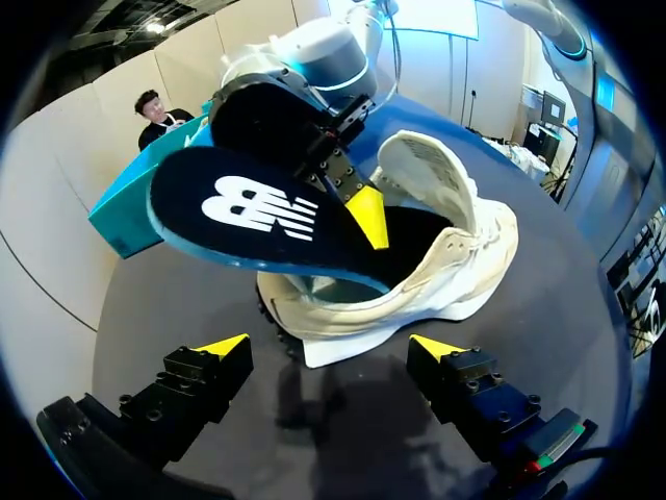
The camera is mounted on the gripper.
Report the depth value at the shoe at column 437, row 261.
Options: 120 millimeters | 58 millimeters | 83 millimeters | 40 millimeters
Answer: 120 millimeters
Measure how far pixel column 257, row 325 and the shoe at column 437, row 261 are from each other.
Options: 49 millimeters | 186 millimeters | 361 millimeters | 95 millimeters
Answer: 186 millimeters
Which sits in front relative to the camera, pixel column 431, row 170 or pixel column 257, row 325?
Options: pixel column 431, row 170 | pixel column 257, row 325
Answer: pixel column 431, row 170
From the camera's point of view, is pixel column 201, row 274 more than 400 millimeters away?
Options: No | Yes
Answer: No
